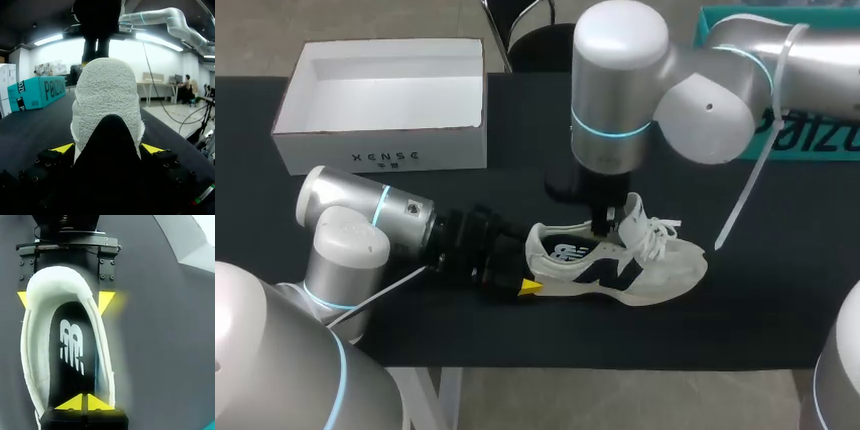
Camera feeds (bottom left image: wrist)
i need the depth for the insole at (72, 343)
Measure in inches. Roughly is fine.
6 inches
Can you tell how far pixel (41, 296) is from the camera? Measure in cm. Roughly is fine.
10 centimeters
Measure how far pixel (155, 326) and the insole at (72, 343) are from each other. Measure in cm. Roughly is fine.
15 centimeters
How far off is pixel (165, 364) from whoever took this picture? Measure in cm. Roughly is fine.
23 centimeters
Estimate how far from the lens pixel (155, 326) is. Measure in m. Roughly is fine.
0.23 meters
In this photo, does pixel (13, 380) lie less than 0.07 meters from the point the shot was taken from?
No
